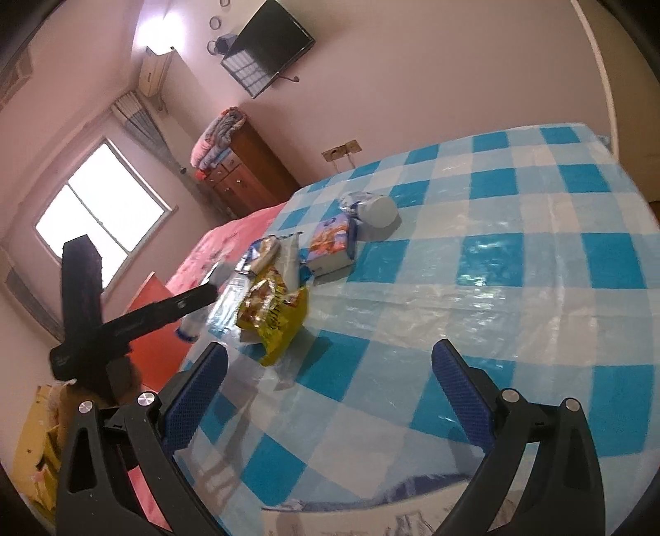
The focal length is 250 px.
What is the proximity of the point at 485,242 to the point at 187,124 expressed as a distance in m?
3.16

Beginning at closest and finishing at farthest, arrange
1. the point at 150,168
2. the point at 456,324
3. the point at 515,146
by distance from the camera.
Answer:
the point at 456,324
the point at 515,146
the point at 150,168

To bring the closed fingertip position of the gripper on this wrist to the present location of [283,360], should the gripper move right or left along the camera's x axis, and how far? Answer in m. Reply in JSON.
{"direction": "left", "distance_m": 0.050}

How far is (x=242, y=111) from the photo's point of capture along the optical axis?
1723 mm

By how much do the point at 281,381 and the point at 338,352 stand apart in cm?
6.3

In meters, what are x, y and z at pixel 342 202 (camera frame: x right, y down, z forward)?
(0.012, -0.090, 0.312)

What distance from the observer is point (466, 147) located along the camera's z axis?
30.1cm

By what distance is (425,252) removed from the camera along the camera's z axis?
225 mm

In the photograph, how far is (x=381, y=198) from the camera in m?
0.27

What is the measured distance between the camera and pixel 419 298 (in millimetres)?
197

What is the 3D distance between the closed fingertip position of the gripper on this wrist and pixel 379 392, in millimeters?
66

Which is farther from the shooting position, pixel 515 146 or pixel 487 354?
pixel 515 146

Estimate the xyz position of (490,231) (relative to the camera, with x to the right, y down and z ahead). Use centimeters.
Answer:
(14.0, -3.8, 19.3)

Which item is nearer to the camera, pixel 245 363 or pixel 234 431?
pixel 234 431

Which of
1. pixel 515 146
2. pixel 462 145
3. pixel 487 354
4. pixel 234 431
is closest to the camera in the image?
pixel 487 354

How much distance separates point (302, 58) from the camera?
1.12 meters

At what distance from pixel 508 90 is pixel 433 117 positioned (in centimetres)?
46.7

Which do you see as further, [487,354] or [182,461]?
[182,461]

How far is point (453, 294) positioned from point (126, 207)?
10.563ft

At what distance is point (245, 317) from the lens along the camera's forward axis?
261 millimetres

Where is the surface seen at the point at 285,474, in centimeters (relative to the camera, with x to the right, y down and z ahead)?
(-3.7, 15.6, 14.9)

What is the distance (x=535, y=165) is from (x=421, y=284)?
0.21 m

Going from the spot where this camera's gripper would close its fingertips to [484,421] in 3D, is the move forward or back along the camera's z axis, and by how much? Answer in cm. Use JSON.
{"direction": "back", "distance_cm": 6.9}

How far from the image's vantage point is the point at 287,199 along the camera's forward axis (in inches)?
85.26

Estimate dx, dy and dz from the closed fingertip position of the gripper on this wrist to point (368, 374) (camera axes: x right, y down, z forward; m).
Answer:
(0.025, 0.039, 0.048)

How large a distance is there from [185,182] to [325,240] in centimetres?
289.7

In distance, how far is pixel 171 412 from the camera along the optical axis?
0.06m
